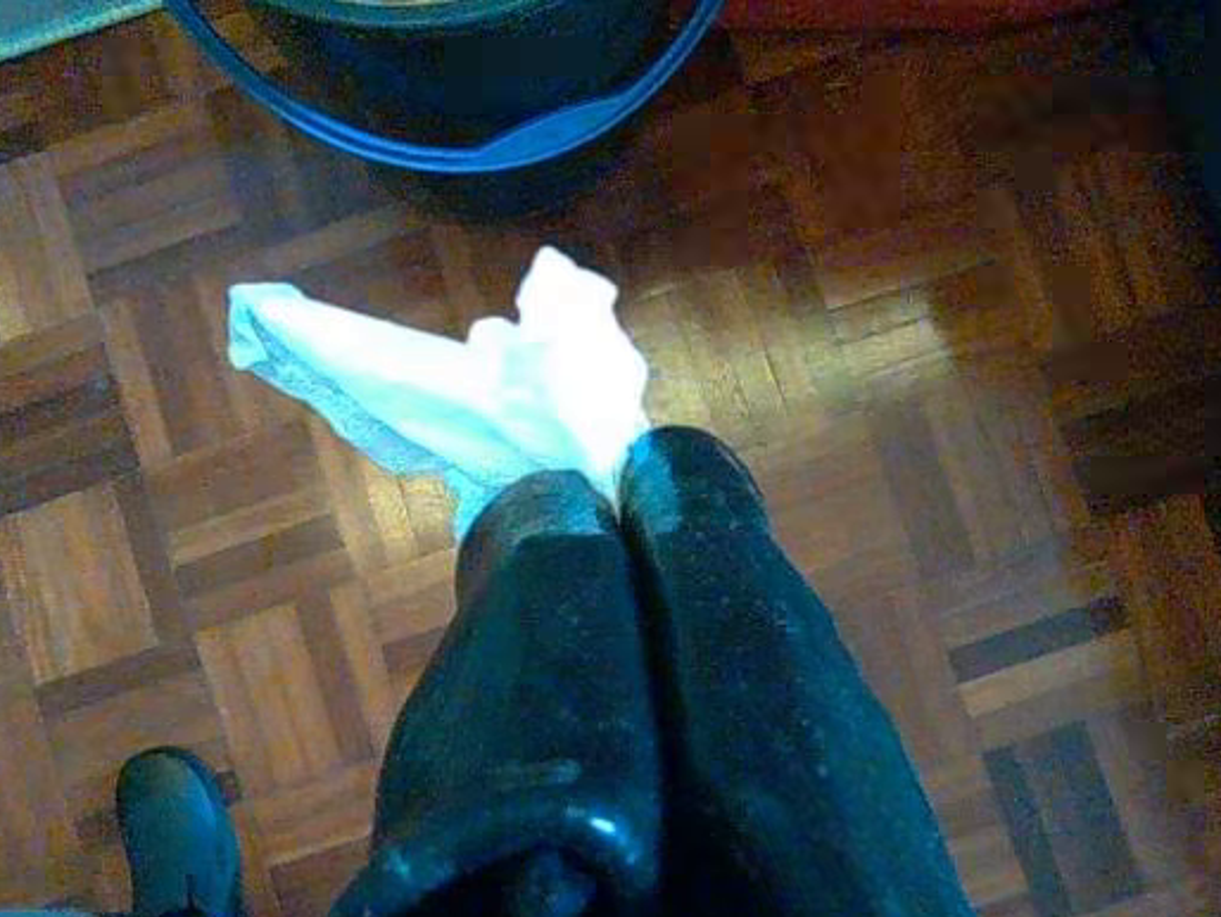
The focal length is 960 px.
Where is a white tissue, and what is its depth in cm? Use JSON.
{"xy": [540, 393], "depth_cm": 9.6}
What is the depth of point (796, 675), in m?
0.059
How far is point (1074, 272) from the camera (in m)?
0.646
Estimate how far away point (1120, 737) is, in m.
0.650
